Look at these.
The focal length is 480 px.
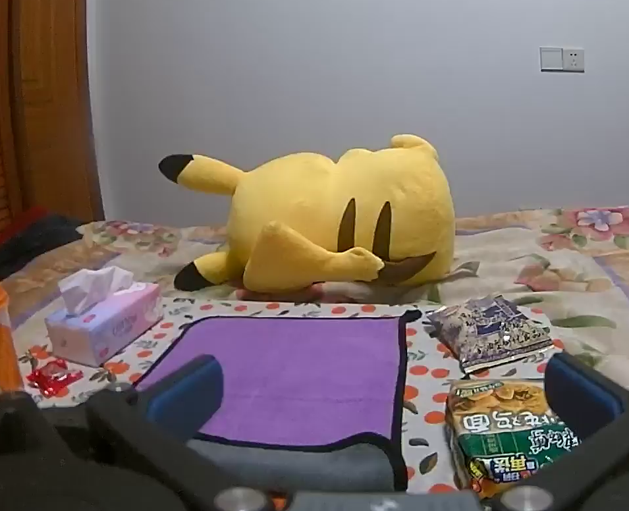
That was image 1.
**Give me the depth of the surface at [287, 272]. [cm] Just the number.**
72.3

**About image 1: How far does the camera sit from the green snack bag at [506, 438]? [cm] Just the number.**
32.2

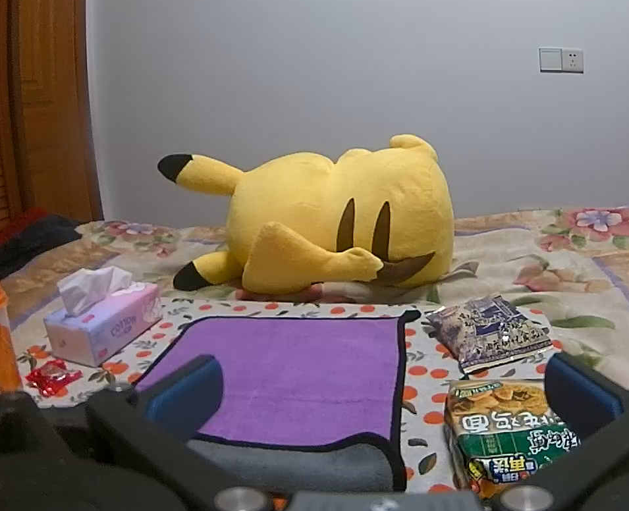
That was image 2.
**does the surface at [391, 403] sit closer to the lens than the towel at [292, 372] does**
Yes

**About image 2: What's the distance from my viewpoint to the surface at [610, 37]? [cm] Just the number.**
141.1

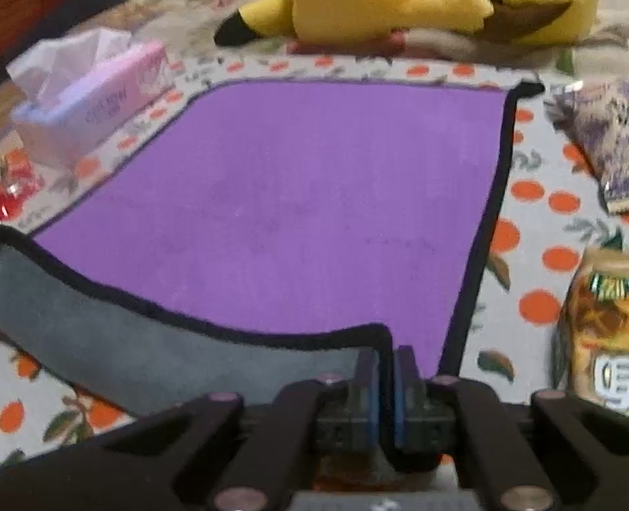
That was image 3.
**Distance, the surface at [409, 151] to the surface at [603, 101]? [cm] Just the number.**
13.7

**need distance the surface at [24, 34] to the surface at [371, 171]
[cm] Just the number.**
81.1

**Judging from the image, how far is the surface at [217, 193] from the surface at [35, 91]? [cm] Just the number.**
23.5

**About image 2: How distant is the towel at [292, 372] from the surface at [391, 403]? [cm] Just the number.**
12.0

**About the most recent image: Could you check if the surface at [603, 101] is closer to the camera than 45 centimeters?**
Yes

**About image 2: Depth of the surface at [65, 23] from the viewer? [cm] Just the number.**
171.9

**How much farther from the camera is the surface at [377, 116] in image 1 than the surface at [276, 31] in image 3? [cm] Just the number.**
111.8

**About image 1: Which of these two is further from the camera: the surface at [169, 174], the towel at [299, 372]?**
surface at [169, 174]

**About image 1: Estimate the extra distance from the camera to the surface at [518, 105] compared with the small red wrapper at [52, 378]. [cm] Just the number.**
107.5

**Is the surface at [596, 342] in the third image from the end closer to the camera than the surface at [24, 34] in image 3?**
Yes

